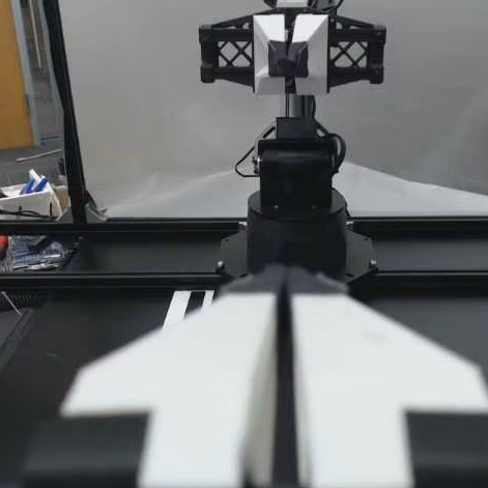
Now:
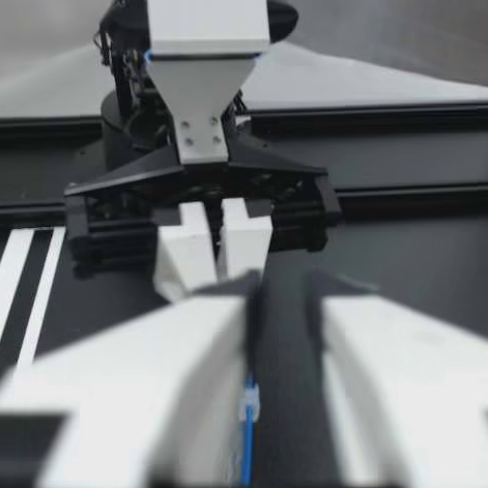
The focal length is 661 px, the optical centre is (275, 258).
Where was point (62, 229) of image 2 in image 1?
[211, 291]
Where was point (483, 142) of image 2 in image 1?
out of view
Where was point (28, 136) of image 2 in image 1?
[182, 231]
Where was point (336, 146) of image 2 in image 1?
[422, 243]
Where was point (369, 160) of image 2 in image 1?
[449, 253]
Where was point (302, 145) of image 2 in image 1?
[394, 242]
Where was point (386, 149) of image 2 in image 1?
[464, 246]
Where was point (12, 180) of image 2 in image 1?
[173, 259]
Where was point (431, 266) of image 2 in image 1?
out of view
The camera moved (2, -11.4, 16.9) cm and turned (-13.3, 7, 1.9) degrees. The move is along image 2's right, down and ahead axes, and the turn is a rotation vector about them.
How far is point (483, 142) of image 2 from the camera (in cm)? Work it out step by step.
In image 1: out of view, so can't triangulate
Estimated depth ≈ 74.6 cm
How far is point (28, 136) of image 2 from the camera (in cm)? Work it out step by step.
In image 1: (182, 231)
Lens distortion: small
Without the rotation = (182, 231) rotated by (13.3, -7, -1.9) degrees = (89, 75)
Disparity in x = 89 − 28 = 61 px
Pixels from centre = 89 − 275 = -186 px
Depth = (focal length × move right − pixels from centre × move ahead) ÷ disparity = (661 × 2 − (-186) × 16.9) ÷ 61 = (1322 − (-3143.4)) ÷ 61 = 4465.4 ÷ 61 = 73.2 cm
